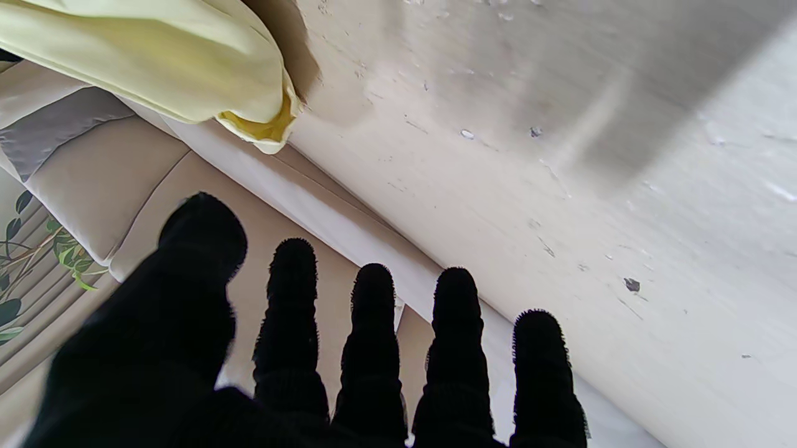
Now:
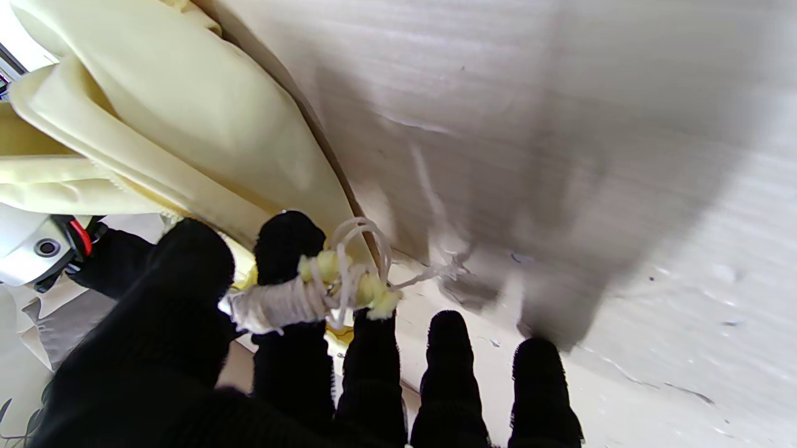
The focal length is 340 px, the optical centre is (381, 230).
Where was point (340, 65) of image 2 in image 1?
out of view
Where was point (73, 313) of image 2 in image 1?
[34, 126]
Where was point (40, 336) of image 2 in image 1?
[3, 148]
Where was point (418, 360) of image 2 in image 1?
[416, 191]
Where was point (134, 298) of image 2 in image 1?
on the gripper
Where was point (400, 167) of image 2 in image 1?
out of view
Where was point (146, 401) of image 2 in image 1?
on the gripper
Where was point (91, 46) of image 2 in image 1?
out of view
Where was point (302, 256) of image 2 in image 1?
moved
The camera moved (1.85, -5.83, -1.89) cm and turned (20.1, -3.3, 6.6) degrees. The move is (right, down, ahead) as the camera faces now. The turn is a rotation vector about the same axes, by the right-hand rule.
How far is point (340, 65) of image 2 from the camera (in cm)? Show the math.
Same point in image 1: out of view, so can't triangulate
Depth ≈ 10.0 cm
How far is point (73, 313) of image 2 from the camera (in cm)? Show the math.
Same point in image 1: (34, 126)
Lens distortion: too large to triangulate
Depth ≈ 62.8 cm
